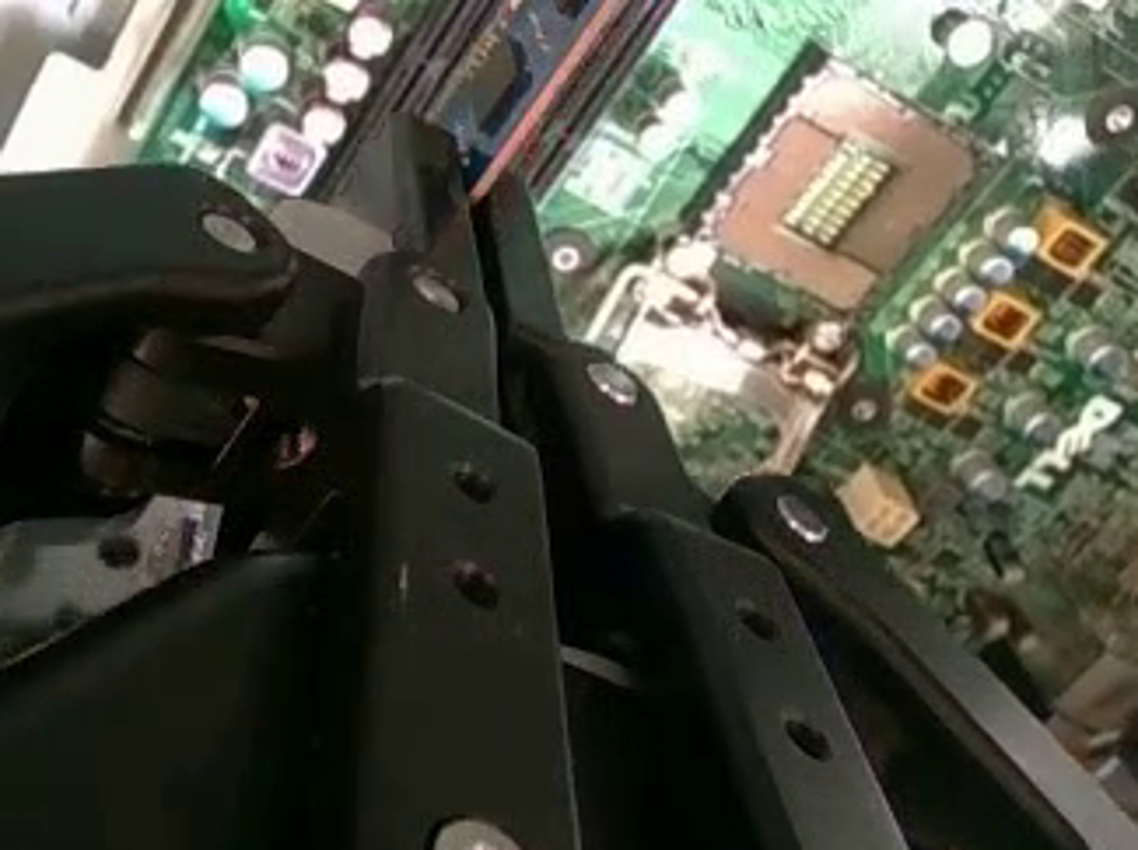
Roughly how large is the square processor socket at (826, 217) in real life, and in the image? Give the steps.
Actual size ≈ 3.9 cm
Opposite edges: (785, 278), (904, 105)
Size in pixels = √((904 - 785)² + (278 - 105)²) = 210 px
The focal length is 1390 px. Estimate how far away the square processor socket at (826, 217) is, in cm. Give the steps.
Distance = focal length · actual size / size in pixels = 1390 · 3.9 / 210 = 25.8 cm
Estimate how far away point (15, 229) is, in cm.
9.5
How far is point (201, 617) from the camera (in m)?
0.079
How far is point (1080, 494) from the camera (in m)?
0.301
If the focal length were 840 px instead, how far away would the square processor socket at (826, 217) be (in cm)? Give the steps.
Distance = focal length · actual size / size in pixels = 840 · 3.9 / 210 = 15.6 cm
